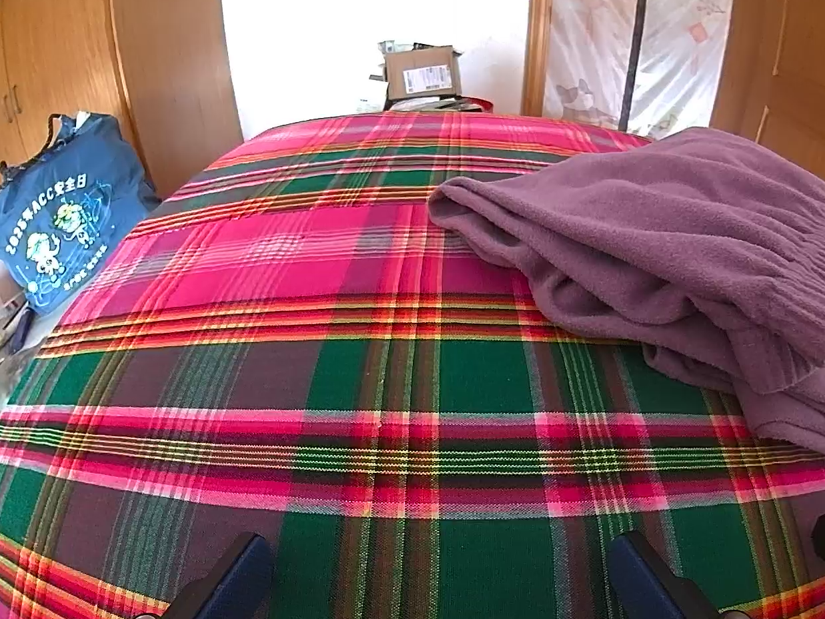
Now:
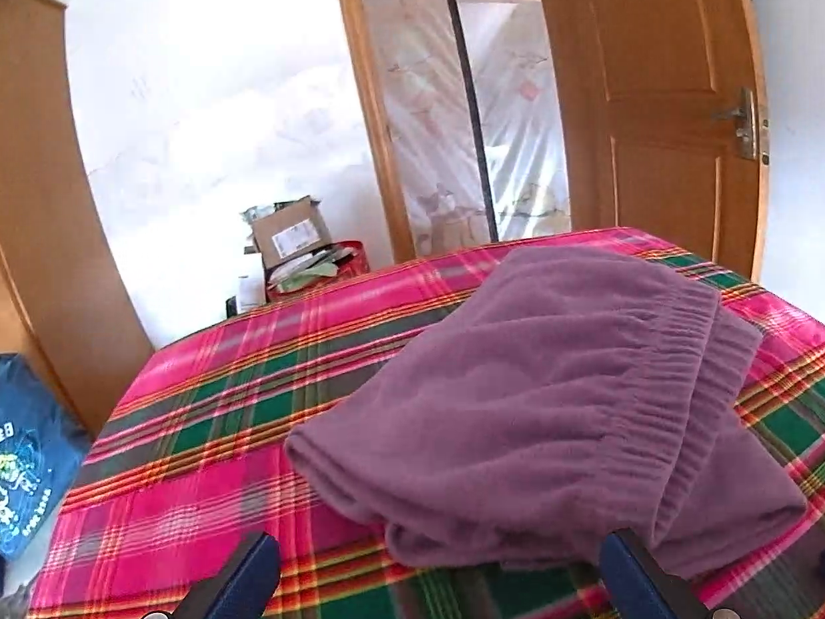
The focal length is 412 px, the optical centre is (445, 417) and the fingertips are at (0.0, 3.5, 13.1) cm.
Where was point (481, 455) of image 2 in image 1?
[680, 230]
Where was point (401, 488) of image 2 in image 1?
[593, 233]
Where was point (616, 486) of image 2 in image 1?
[808, 294]
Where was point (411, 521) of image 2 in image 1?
[587, 272]
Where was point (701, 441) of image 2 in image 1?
out of view
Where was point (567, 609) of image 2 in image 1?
[701, 428]
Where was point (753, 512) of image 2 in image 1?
out of view
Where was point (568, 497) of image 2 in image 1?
[766, 284]
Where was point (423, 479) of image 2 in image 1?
[620, 229]
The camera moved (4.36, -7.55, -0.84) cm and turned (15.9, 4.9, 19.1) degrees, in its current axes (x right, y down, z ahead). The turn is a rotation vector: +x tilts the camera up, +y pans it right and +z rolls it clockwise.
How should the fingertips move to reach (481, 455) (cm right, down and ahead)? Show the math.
In image 1: (680, 230)
Lens distortion: too large to triangulate
Estimated depth ≈ 18.1 cm
Right of the camera = (x - centre x) * depth / focal length = (481 - 445) * 18.1 / 412 = 1.6 cm
Down from the camera = (y - centre y) * depth / focal length = (455 - 417) * 18.1 / 412 = 1.7 cm
Offset = (right, down, depth) - fingertips = (1.6, 1.7, 18.1) - (0.0, 3.5, 13.1) = (1.6, -1.8, 5.0) cm
Between the fingers? no
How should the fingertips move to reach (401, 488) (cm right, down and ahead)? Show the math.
In image 1: (593, 233)
Lens distortion: too large to triangulate
Estimated depth ≈ 18.5 cm
Right of the camera = (x - centre x) * depth / focal length = (401 - 445) * 18.5 / 412 = -2.0 cm
Down from the camera = (y - centre y) * depth / focal length = (488 - 417) * 18.5 / 412 = 3.2 cm
Offset = (right, down, depth) - fingertips = (-2.0, 3.2, 18.5) - (0.0, 3.5, 13.1) = (-2.0, -0.3, 5.4) cm
Between the fingers? no
